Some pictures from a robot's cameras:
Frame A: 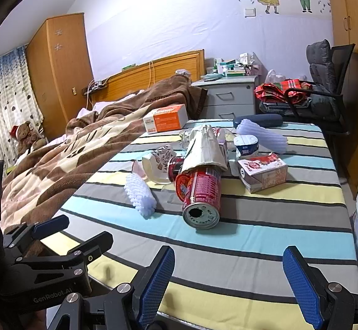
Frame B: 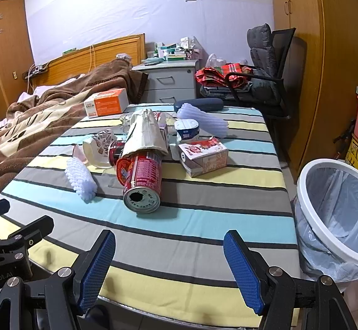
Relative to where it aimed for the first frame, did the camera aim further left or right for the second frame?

Right

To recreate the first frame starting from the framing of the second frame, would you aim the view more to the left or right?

Left

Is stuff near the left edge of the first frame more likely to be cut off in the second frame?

Yes

